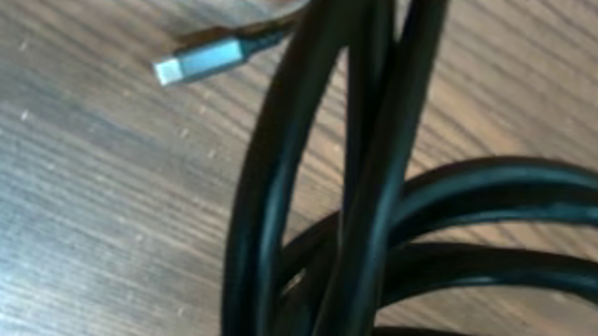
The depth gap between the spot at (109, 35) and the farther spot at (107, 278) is 1.2 in.
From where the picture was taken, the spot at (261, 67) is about 8.8 in away.
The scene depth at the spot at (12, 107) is 8.0 in.
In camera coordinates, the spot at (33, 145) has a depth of 8.2 in.
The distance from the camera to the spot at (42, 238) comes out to 8.7 in.
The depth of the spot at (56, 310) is 9.2 in.
